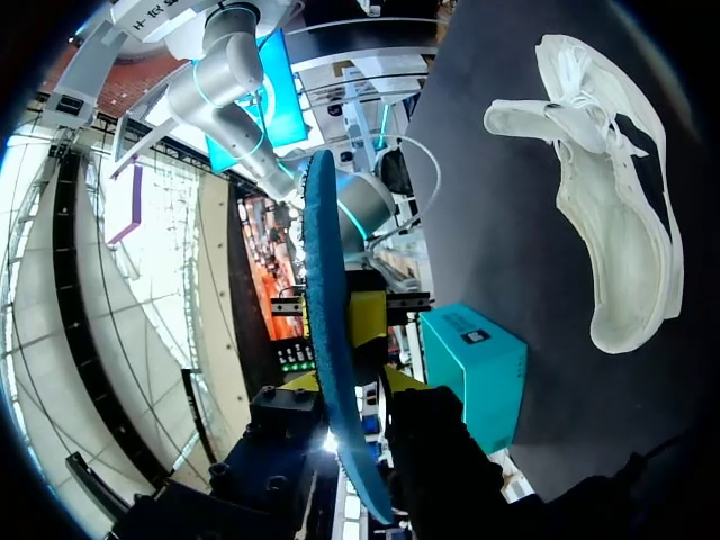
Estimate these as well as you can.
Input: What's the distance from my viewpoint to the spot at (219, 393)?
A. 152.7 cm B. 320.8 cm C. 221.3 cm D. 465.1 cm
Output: D. 465.1 cm
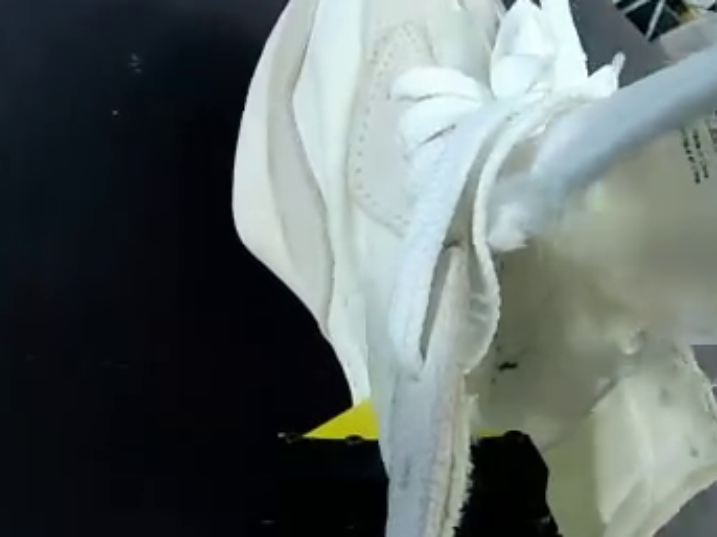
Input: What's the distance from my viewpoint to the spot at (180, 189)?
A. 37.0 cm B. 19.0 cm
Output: B. 19.0 cm
